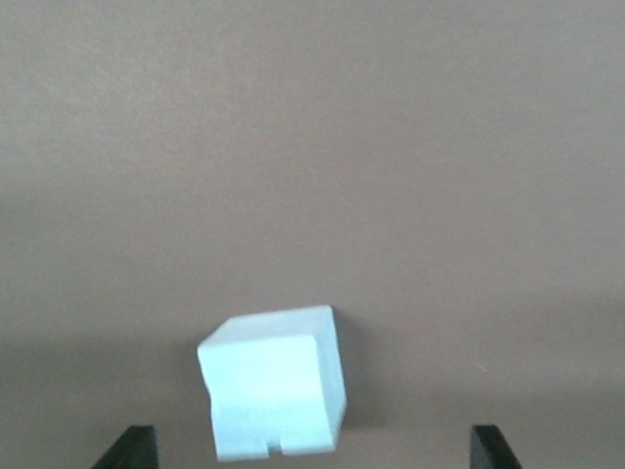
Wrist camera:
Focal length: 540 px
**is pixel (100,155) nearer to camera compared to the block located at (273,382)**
no

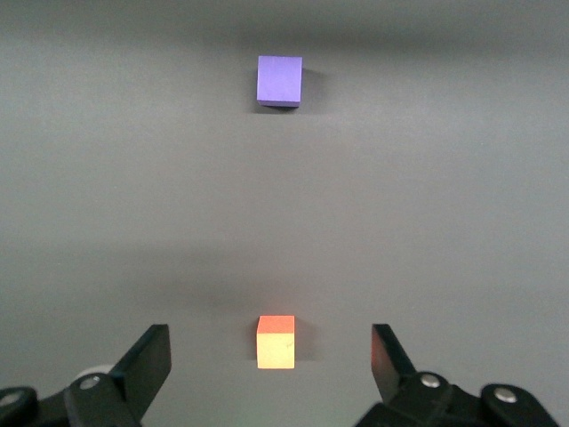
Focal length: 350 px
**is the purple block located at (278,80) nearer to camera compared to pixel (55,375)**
yes

